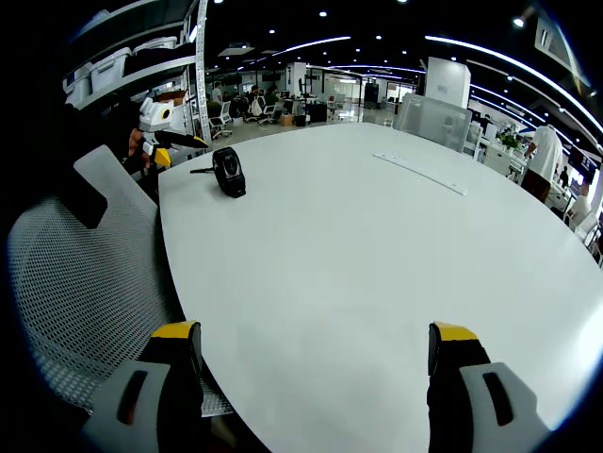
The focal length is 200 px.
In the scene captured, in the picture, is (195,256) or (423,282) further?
(195,256)

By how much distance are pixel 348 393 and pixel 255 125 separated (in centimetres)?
523.4

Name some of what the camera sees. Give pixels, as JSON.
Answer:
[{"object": "mesh chair", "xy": [75, 282]}]

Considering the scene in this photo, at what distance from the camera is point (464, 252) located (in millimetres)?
246

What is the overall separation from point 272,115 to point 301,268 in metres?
5.227

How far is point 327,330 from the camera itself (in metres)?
0.175

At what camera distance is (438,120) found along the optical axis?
2.620 ft

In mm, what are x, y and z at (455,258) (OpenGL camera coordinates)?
(220, -39, -239)

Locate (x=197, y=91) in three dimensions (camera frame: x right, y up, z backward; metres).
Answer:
(-0.634, 0.802, -0.798)

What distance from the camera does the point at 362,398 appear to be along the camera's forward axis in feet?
0.396

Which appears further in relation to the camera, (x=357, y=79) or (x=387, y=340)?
(x=357, y=79)

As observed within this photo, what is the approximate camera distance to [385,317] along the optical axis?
18.3 centimetres

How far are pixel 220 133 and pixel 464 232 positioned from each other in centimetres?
470.6

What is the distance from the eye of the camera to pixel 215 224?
30.4 centimetres

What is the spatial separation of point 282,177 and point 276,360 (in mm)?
363

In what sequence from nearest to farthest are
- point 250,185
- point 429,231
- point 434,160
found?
point 429,231 < point 250,185 < point 434,160

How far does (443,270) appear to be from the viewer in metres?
0.224

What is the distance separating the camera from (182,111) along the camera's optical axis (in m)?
1.016
